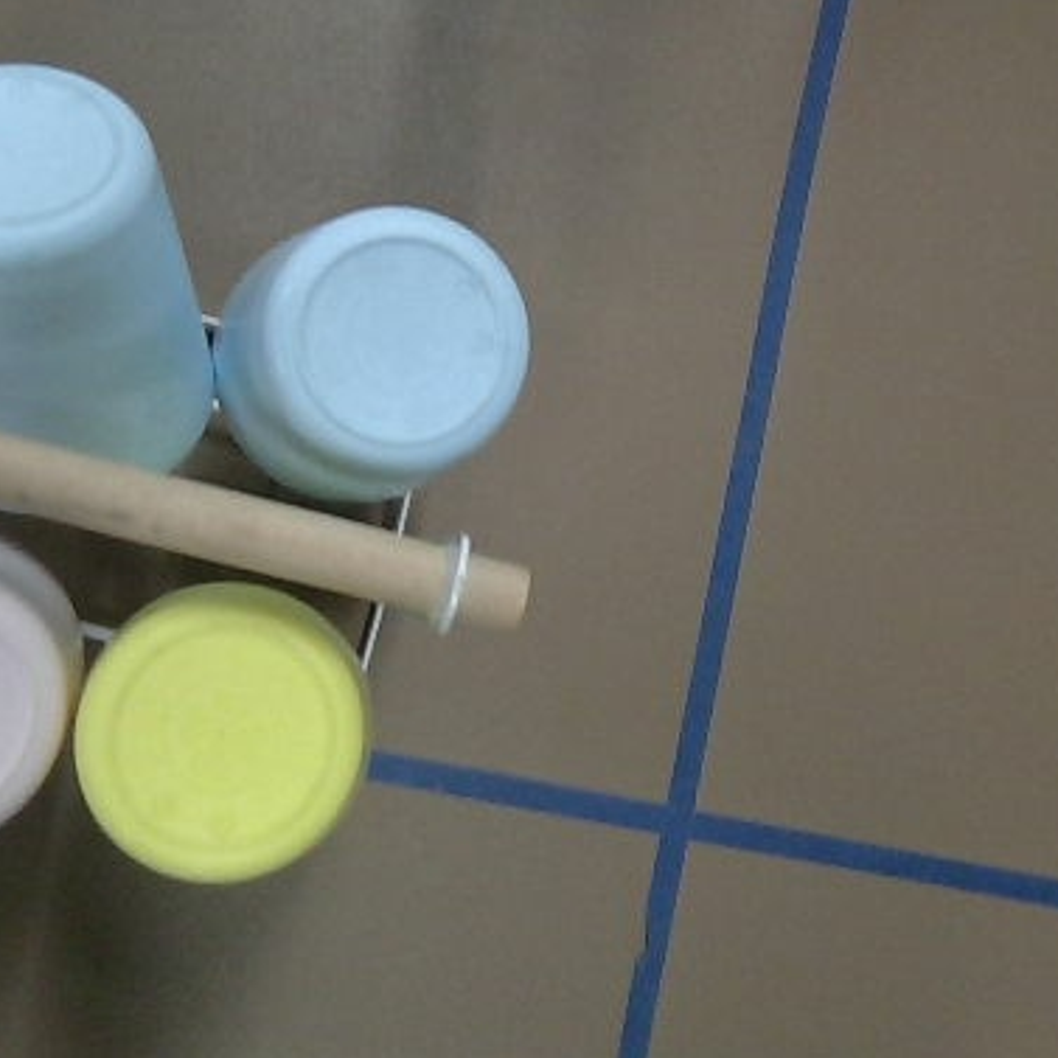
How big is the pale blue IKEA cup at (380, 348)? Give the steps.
Physical size ≈ 7.7 cm
Edge pixels: (232, 423), (515, 281)
Size in the image = √((515 − 232)² + (423 − 281)²) = 317 px
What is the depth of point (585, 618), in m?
0.433
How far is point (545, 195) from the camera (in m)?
0.440
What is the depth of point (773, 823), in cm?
43.8
